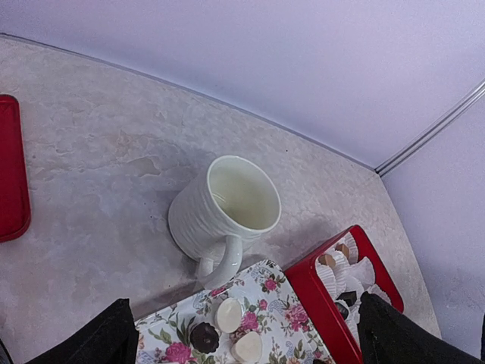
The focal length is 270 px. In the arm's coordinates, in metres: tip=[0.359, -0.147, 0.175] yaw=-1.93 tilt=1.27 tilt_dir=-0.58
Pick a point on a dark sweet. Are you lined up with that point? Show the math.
Dark sweet: at (204, 337)
Going straight down, the gripper lands at: (141, 345)
Error right in the image ~ 0.054 m
Error up in the image ~ 0.014 m
Image right, in the arm's axes = (cos(yaw), sin(yaw)) = (cos(-1.93), sin(-1.93)) = (-0.352, -0.936)
Image up, in the arm's axes = (-sin(yaw), cos(yaw)) = (0.936, -0.352)
Move = error right * image right + error up * image up = 0.054 * (-0.352, -0.936) + 0.014 * (0.936, -0.352) = (-0.006, -0.055) m
Goal = tip + move = (0.359, -0.147) + (-0.006, -0.055) = (0.353, -0.202) m
Distance to move = sqrt((-0.006)**2 + (-0.055)**2) = 0.055 m
Lined up (within 0.02 m)? 0.055 >= 0.02, so no
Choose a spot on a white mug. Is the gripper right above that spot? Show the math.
White mug: at (202, 211)
Going straight down, the gripper lands at: (141, 345)
Error right in the image ~ 0.021 m
Error up in the image ~ 0.117 m
Image right, in the arm's axes = (cos(yaw), sin(yaw)) = (cos(-1.93), sin(-1.93)) = (-0.352, -0.936)
Image up, in the arm's axes = (-sin(yaw), cos(yaw)) = (0.936, -0.352)
Move = error right * image right + error up * image up = 0.021 * (-0.352, -0.936) + 0.117 * (0.936, -0.352) = (0.102, -0.061) m
Goal = tip + move = (0.359, -0.147) + (0.102, -0.061) = (0.461, -0.208) m
Distance to move = sqrt(0.102**2 + (-0.061)**2) = 0.119 m
Lined up (within 0.02 m)? 0.119 >= 0.02, so no
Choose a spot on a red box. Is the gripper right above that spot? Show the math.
Red box: at (320, 307)
Going straight down, the gripper lands at: (141, 345)
Error right in the image ~ 0.197 m
Error up in the image ~ 0.057 m
Image right, in the arm's axes = (cos(yaw), sin(yaw)) = (cos(-1.93), sin(-1.93)) = (-0.352, -0.936)
Image up, in the arm's axes = (-sin(yaw), cos(yaw)) = (0.936, -0.352)
Move = error right * image right + error up * image up = 0.197 * (-0.352, -0.936) + 0.057 * (0.936, -0.352) = (-0.016, -0.204) m
Goal = tip + move = (0.359, -0.147) + (-0.016, -0.204) = (0.343, -0.351) m
Distance to move = sqrt((-0.016)**2 + (-0.204)**2) = 0.205 m
Lined up (within 0.02 m)? 0.205 >= 0.02, so no
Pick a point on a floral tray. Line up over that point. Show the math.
Floral tray: at (275, 314)
Going straight down, the gripper lands at: (141, 345)
Error right in the image ~ 0.155 m
Error up in the image ~ 0.055 m
Image right, in the arm's axes = (cos(yaw), sin(yaw)) = (cos(-1.93), sin(-1.93)) = (-0.352, -0.936)
Image up, in the arm's axes = (-sin(yaw), cos(yaw)) = (0.936, -0.352)
Move = error right * image right + error up * image up = 0.155 * (-0.352, -0.936) + 0.055 * (0.936, -0.352) = (-0.003, -0.164) m
Goal = tip + move = (0.359, -0.147) + (-0.003, -0.164) = (0.356, -0.311) m
Distance to move = sqrt((-0.003)**2 + (-0.164)**2) = 0.164 m
Lined up before the move (within 0.02 m)? 0.164 >= 0.02, so no
